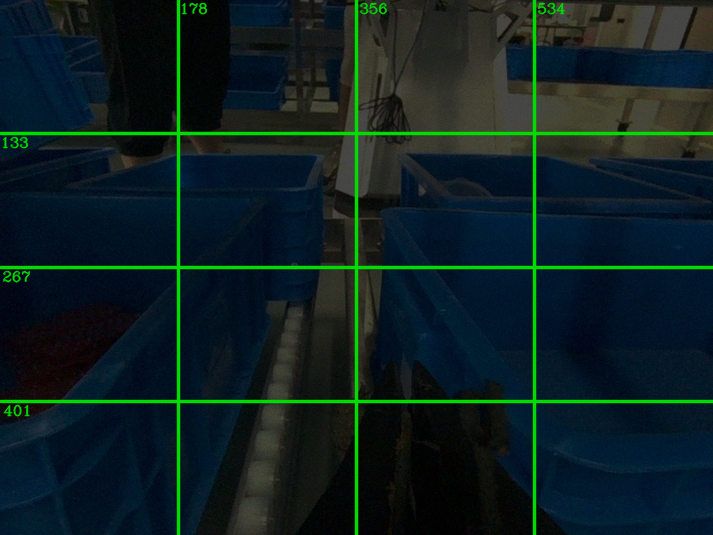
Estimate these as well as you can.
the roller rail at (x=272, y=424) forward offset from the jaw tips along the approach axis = 218 mm.
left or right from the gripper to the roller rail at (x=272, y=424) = Left.
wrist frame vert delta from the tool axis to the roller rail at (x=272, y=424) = Down by 260 mm.
